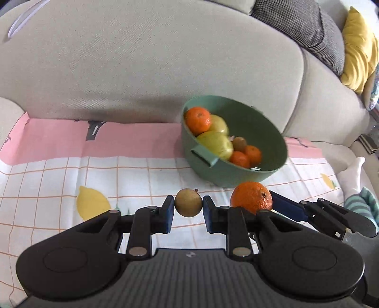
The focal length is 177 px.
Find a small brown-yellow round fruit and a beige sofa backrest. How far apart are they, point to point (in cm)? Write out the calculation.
Small brown-yellow round fruit: pixel (188, 206), depth ≈ 13.4 cm
Beige sofa backrest: pixel (151, 66), depth ≈ 30.5 cm
Difference in the image plane ≈ 22.7 cm
Depth difference = 30.5 - 13.4 = 17.1 cm
Distance = sqrt(difference in the image plane^2 + depth difference^2) = sqrt(22.7^2 + 17.1^2) = 28.4 cm
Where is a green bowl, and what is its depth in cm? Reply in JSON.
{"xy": [267, 132], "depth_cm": 33.1}
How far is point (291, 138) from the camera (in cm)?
49.6
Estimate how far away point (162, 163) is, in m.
0.288
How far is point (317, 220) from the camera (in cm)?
13.0
